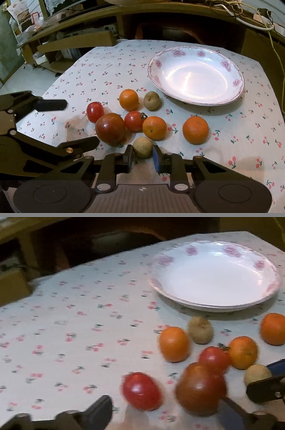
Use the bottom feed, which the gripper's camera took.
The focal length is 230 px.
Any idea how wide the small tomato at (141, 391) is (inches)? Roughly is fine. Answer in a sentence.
Measured across, the small tomato at (141, 391) comes to 1 in.
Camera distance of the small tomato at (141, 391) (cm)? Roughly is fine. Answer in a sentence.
The z-distance from the camera to the small tomato at (141, 391) is 18 cm.
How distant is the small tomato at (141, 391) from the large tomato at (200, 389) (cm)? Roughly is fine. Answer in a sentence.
The vector from the large tomato at (200, 389) to the small tomato at (141, 391) has a length of 5 cm.
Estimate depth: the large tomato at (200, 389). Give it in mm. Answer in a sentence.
Along the camera's viewing axis, the large tomato at (200, 389) is 165 mm out.
